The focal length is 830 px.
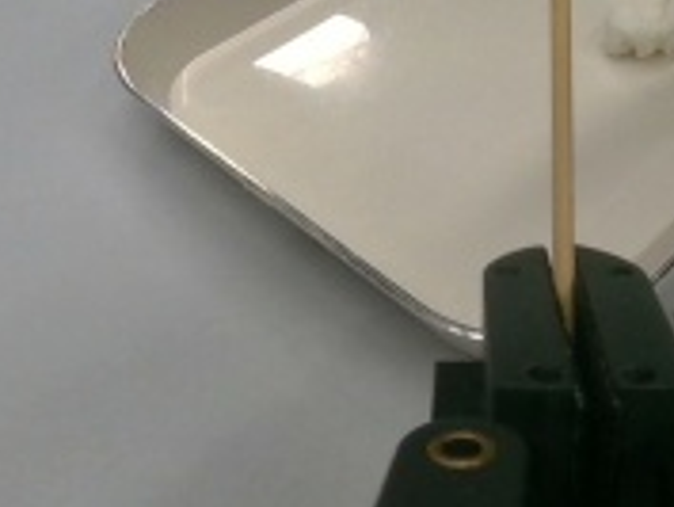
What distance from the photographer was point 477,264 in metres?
0.18

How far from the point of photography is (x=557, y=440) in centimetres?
7.5

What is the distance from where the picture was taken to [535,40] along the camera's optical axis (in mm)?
227

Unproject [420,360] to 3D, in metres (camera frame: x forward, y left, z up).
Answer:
(0.167, -0.017, -0.022)

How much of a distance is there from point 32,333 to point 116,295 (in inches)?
0.71

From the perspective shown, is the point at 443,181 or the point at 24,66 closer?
the point at 443,181

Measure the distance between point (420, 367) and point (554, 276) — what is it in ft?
0.24

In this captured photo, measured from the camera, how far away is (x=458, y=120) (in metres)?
0.21

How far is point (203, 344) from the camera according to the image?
0.581 feet

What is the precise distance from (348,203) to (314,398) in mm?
51

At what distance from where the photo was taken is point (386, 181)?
0.20 meters

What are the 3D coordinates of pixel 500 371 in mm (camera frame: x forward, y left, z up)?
(78, -16, -11)

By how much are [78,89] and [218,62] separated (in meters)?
0.04

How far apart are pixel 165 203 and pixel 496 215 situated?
78mm

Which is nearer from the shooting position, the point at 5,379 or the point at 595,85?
the point at 5,379

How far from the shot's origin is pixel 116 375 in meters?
0.17

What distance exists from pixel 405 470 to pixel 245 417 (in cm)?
10.1

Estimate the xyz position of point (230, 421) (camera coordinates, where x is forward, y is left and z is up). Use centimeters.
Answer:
(16.5, 2.0, -3.2)

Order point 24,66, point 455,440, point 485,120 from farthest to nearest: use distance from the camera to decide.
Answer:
point 24,66 → point 485,120 → point 455,440

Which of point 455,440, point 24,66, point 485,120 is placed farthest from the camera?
point 24,66

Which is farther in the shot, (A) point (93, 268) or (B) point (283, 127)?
(B) point (283, 127)

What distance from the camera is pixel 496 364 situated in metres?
0.08

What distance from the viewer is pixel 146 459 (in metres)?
0.16
